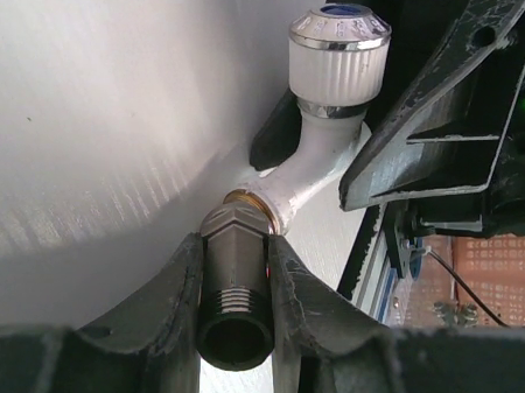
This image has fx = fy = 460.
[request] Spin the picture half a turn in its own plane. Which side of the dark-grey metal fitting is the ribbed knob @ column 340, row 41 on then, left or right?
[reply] Left
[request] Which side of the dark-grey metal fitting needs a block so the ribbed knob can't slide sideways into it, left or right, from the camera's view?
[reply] Right
